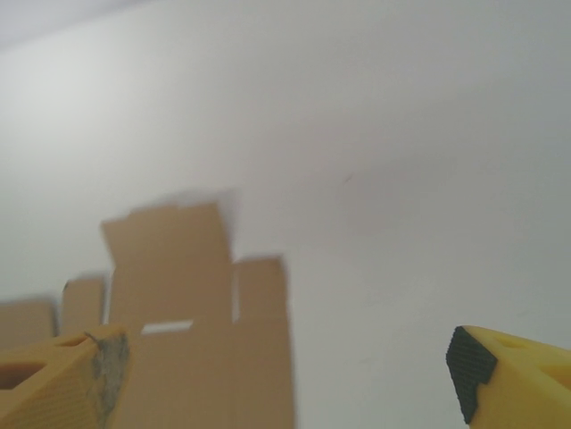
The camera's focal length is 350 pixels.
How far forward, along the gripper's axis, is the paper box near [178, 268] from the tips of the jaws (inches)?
The paper box near [178, 268]: 5.7in.

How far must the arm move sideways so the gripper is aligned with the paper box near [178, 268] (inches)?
Maybe 3.2in left.

